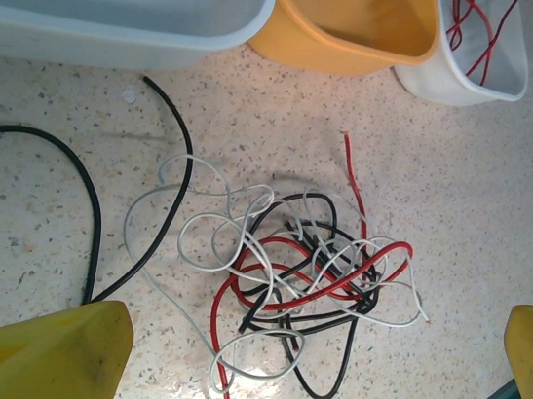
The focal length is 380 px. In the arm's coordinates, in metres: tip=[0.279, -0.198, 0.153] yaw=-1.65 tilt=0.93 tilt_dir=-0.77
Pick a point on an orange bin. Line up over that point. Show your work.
Orange bin: at (354, 14)
Going straight down, the gripper lands at: (145, 290)
Gap right in the picture ≈ 0.149 m
Gap up in the picture ≈ 0.226 m
Picture right, in the arm's axes = (cos(yaw), sin(yaw)) = (cos(-1.65), sin(-1.65)) = (-0.079, -0.997)
Picture up, in the arm's axes = (-sin(yaw), cos(yaw)) = (0.997, -0.079)
Move = gap right × picture right + gap up × picture up = 0.149 × (-0.079, -0.997) + 0.226 × (0.997, -0.079) = (0.214, -0.166) m
New position = tip + move = (0.279, -0.198) + (0.214, -0.166) = (0.493, -0.364) m
Distance to move = √(0.214² + (-0.166)²) = 0.271 m
Already lined up (within 0.02 m)? 0.271 ≥ 0.02, so no
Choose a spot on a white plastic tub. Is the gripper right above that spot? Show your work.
White plastic tub: at (131, 11)
Going straight down, the gripper lands at: (145, 290)
Gap right in the picture ≈ -0.024 m
Gap up in the picture ≈ 0.153 m
Picture right, in the arm's axes = (cos(yaw), sin(yaw)) = (cos(-1.65), sin(-1.65)) = (-0.079, -0.997)
Picture up, in the arm's axes = (-sin(yaw), cos(yaw)) = (0.997, -0.079)
Move = gap right × picture right + gap up × picture up = -0.024 × (-0.079, -0.997) + 0.153 × (0.997, -0.079) = (0.154, 0.012) m
New position = tip + move = (0.279, -0.198) + (0.154, 0.012) = (0.433, -0.186) m
Distance to move = √(0.154² + 0.012²) = 0.154 m
Lined up (within 0.02 m)? 0.154 ≥ 0.02, so no
